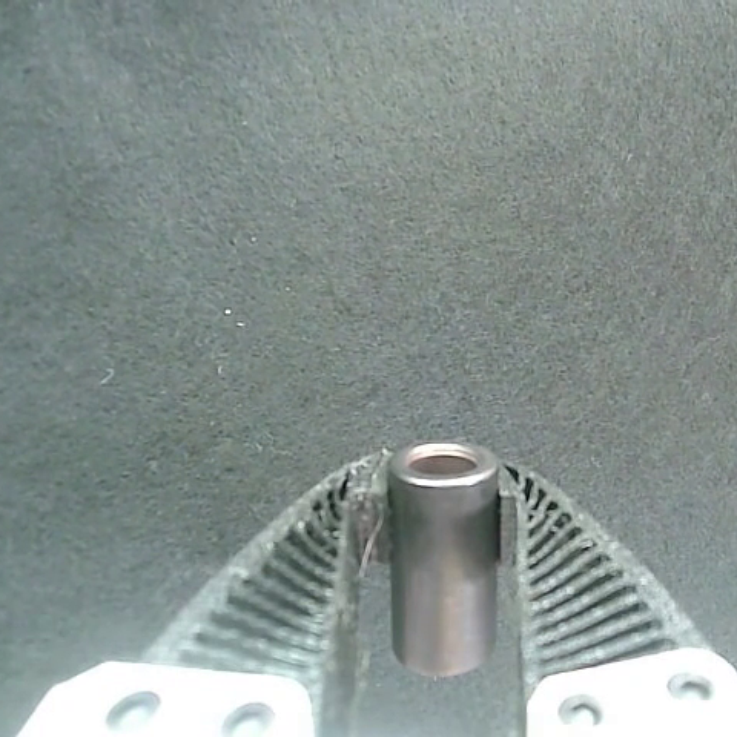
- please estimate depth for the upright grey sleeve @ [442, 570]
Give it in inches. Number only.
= 4.8
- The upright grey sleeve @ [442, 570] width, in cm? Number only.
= 1.9
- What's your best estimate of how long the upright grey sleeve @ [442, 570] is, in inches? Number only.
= 1.6
